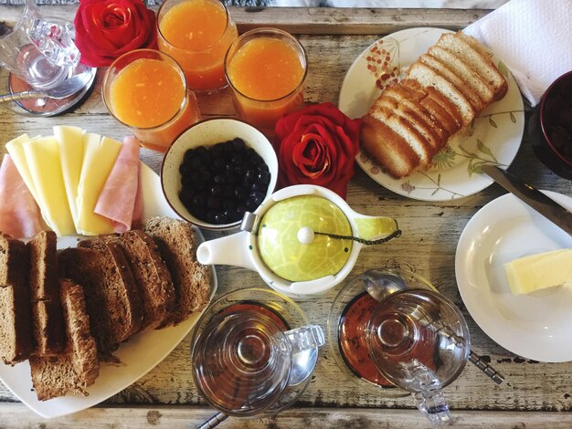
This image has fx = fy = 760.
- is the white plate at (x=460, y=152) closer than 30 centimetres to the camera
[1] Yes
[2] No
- 2
